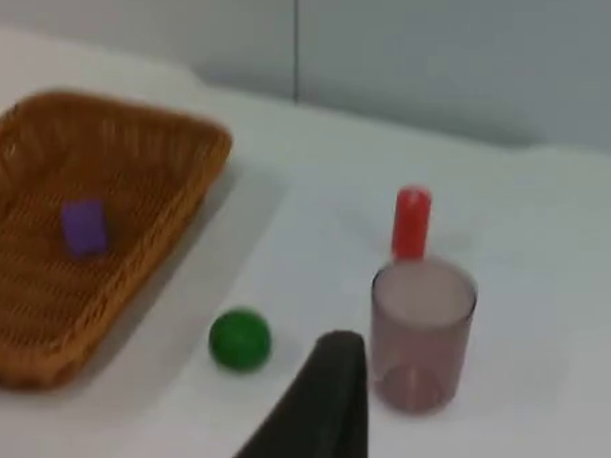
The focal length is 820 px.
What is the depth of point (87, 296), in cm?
63.1
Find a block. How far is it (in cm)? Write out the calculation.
Location: (84, 229)
Endpoints: (80, 200), (87, 256)
Apparent size = √((87 - 80)² + (256 - 200)²) = 56 px
Actual size ≈ 4.6 cm
Distance = focal length × actual size / apparent size = 820 × 4.6 / 56 = 67.4 cm
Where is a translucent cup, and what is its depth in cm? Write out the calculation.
Location: (424, 298)
Endpoints: (420, 412), (425, 259)
Apparent size = √((425 - 420)² + (412 - 259)²) = 153 px
Actual size ≈ 10.5 cm
Distance = focal length × actual size / apparent size = 820 × 10.5 / 153 = 56.3 cm
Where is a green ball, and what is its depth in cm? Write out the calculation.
Location: (240, 342)
Endpoints: (239, 309), (239, 371)
Apparent size = 371 - 309 = 62 px
Actual size ≈ 4.3 cm
Distance = focal length × actual size / apparent size = 820 × 4.3 / 62 = 56.9 cm
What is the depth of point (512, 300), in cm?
67.7
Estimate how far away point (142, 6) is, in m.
0.916
